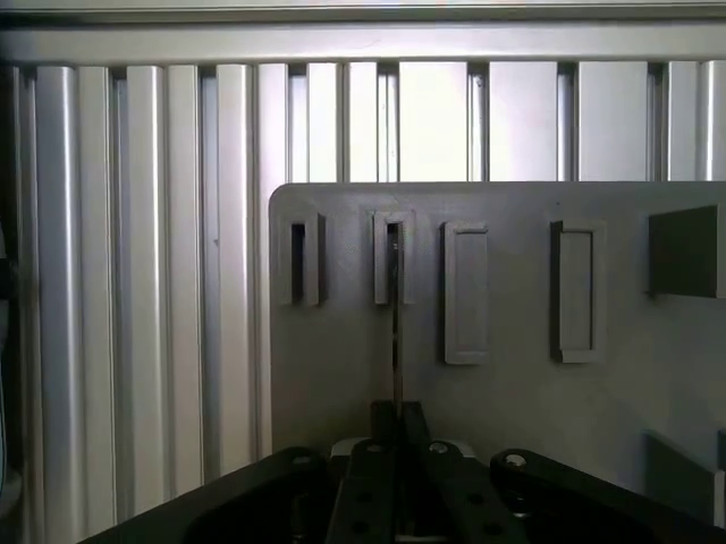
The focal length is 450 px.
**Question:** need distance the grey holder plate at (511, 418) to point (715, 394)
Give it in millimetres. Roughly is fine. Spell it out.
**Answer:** Eighty-nine millimetres

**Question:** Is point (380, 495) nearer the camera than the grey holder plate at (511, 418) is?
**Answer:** Yes

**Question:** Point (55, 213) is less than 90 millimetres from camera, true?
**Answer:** No

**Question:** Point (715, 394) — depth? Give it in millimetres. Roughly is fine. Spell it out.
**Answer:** One hundred ninety millimetres

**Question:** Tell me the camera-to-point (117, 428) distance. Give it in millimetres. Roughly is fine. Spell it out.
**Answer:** Two hundred millimetres

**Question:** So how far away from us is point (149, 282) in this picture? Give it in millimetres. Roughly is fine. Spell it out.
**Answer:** One hundred ninety-nine millimetres

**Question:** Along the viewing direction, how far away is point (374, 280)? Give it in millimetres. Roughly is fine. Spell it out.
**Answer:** One hundred eighty-nine millimetres

